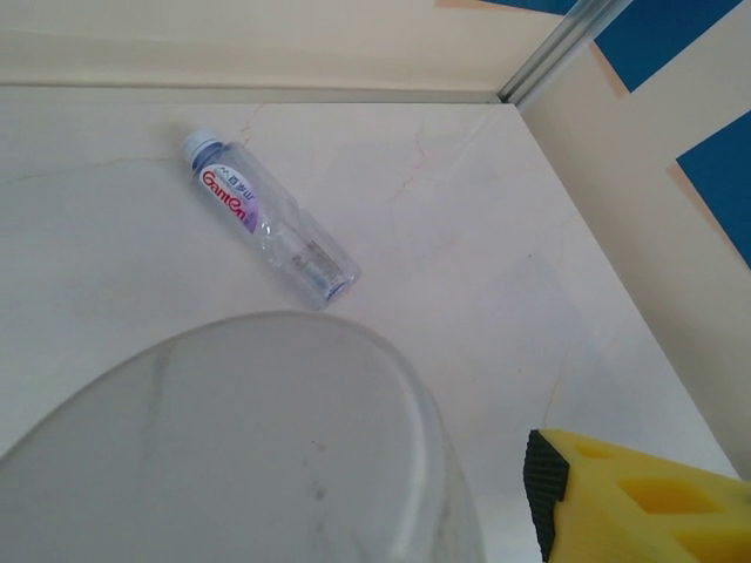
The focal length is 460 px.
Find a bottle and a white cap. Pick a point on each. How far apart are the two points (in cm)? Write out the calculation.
Bottle: pixel (290, 239), depth: about 37.0 cm
White cap: pixel (200, 140), depth: about 37.6 cm
Difference across the image: about 11.2 cm
Depth difference = 37.6 - 37.0 = 0.6 cm
Total distance = sqrt(difference across the image^2 + depth difference^2) = sqrt(11.2^2 + 0.6^2) = 11.2 cm
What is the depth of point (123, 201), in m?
0.368
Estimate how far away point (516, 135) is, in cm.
68.7
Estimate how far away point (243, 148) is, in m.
0.385
